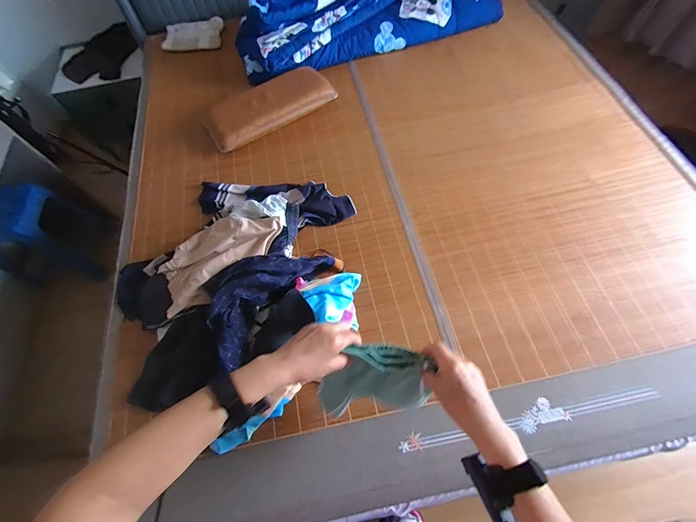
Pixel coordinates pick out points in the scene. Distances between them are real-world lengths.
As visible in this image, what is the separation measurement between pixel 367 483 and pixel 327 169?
0.910m

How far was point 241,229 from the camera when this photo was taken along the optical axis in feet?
2.961

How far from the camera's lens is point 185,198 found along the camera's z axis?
1062 mm

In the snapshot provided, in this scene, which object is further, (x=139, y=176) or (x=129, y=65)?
(x=129, y=65)

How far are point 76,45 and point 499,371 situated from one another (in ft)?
9.054

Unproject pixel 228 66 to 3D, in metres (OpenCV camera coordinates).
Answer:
(-0.470, -0.764, 1.256)

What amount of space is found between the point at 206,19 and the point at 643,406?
83.59 inches

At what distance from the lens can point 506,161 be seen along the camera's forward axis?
1.112 meters

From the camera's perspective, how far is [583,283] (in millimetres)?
869

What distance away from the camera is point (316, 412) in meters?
0.778

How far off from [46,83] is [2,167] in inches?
32.50

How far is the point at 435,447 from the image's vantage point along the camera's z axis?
71.2cm

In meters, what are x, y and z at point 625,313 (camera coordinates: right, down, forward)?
(0.713, 0.134, 0.823)

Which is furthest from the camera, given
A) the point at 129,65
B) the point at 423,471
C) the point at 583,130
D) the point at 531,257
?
the point at 129,65

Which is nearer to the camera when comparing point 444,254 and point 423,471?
point 423,471

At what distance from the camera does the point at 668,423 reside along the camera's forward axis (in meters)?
0.711

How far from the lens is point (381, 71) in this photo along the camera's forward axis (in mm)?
1335

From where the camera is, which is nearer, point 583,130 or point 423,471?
point 423,471

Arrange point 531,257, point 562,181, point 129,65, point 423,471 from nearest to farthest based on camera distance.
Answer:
1. point 423,471
2. point 531,257
3. point 562,181
4. point 129,65

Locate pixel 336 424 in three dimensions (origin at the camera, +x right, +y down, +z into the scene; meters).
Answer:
(-0.029, 0.390, 0.765)

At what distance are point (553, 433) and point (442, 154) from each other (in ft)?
2.921

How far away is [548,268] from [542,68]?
0.928m

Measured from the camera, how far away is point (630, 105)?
3.785 feet
